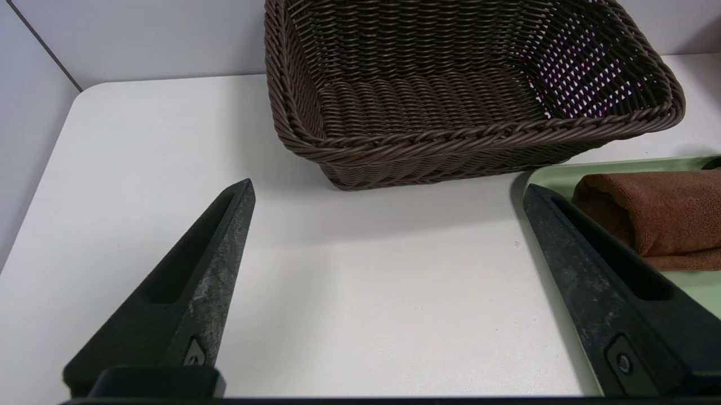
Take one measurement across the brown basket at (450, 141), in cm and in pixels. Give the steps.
Real size ≈ 29.4 cm
Edge pixels: (268, 95), (684, 95)
Size in pixels = 684 - 268 = 416 px
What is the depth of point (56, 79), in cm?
35.9
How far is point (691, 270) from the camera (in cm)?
26.5
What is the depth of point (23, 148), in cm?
31.3
